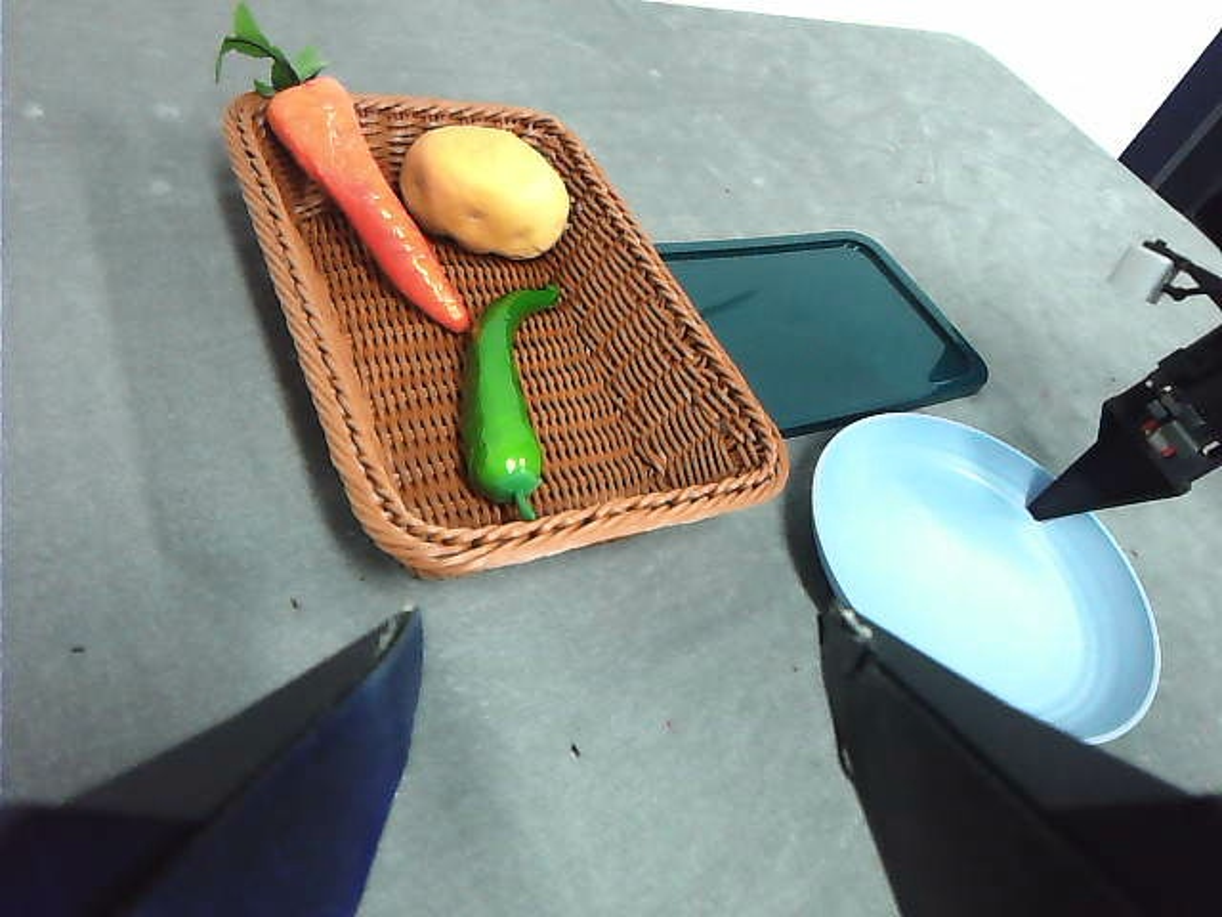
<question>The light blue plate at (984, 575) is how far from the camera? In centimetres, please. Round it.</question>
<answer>47 centimetres.</answer>
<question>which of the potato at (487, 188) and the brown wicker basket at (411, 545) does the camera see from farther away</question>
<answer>The potato.</answer>
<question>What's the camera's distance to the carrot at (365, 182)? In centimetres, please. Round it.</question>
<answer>42 centimetres.</answer>
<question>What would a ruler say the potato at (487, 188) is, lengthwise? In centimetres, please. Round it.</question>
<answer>9 centimetres.</answer>
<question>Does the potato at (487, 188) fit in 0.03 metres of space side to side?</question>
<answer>No.</answer>
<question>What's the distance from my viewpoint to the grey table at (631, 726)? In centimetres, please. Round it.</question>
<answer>35 centimetres.</answer>
